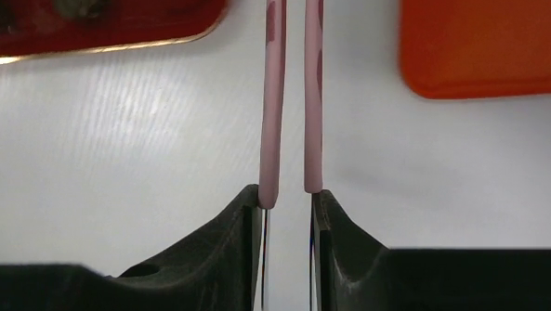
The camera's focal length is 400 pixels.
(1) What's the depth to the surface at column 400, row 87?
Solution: Roughly 259 mm.
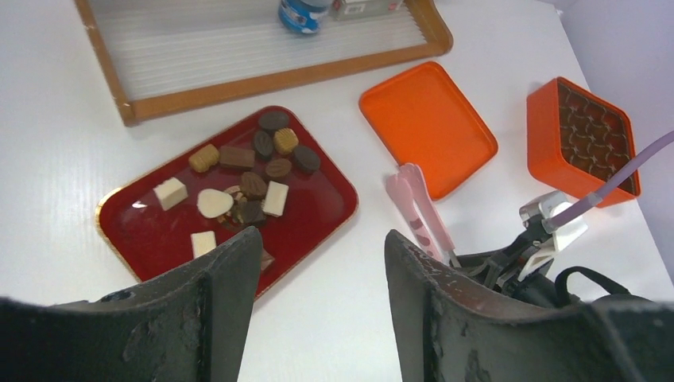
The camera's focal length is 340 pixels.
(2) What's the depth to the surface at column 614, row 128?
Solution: Roughly 620 mm.
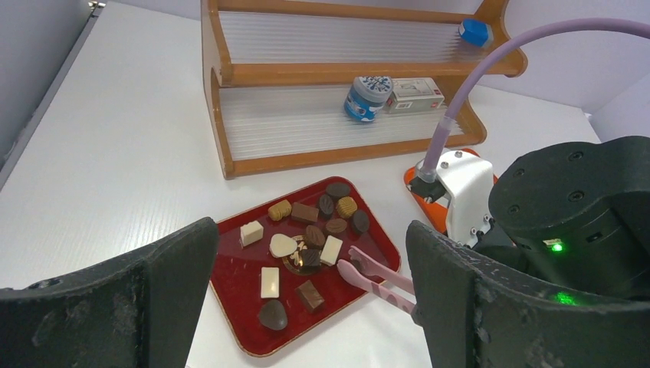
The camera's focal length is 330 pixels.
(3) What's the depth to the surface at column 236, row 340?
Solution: Roughly 357 mm.
